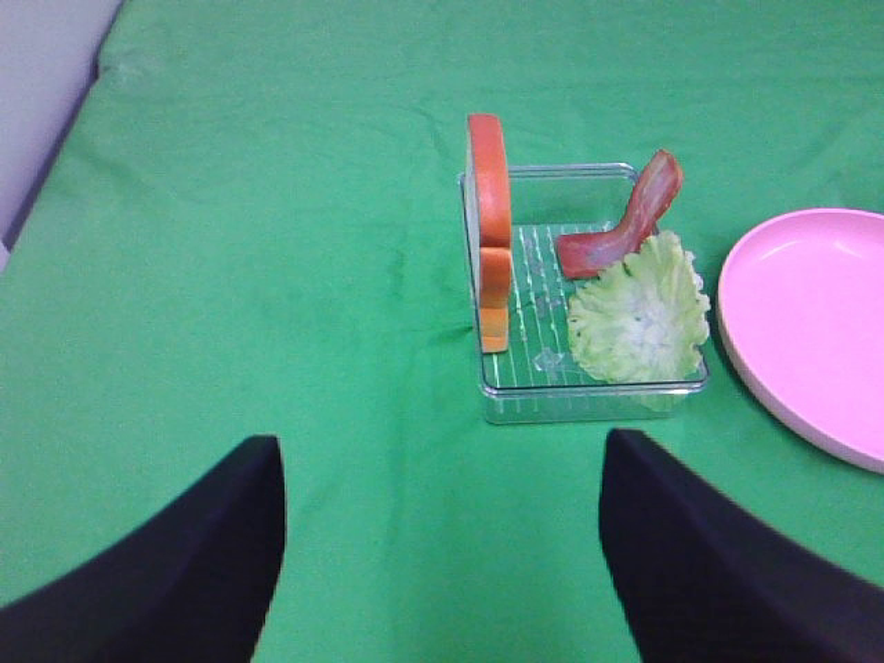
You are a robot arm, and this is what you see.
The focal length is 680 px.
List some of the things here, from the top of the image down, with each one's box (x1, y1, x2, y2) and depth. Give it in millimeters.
clear plastic tray: [460, 163, 709, 424]; 448 mm
pink plate: [717, 209, 884, 474]; 486 mm
green lettuce leaf: [568, 231, 710, 383]; 461 mm

